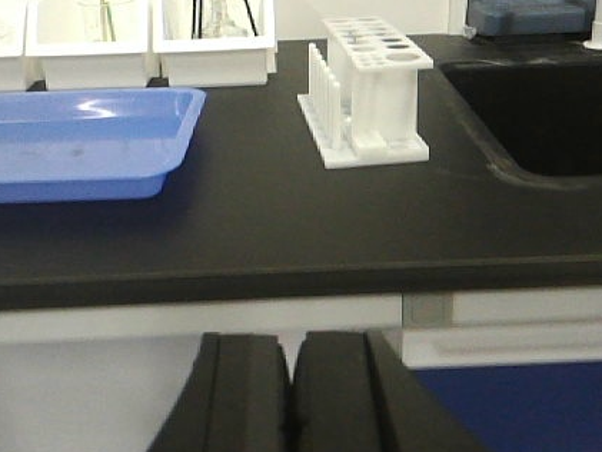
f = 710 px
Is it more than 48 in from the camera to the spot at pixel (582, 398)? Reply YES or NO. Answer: NO.
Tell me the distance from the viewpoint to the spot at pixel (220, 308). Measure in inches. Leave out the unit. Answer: 20.3
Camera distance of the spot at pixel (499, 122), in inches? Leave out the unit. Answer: 40.2
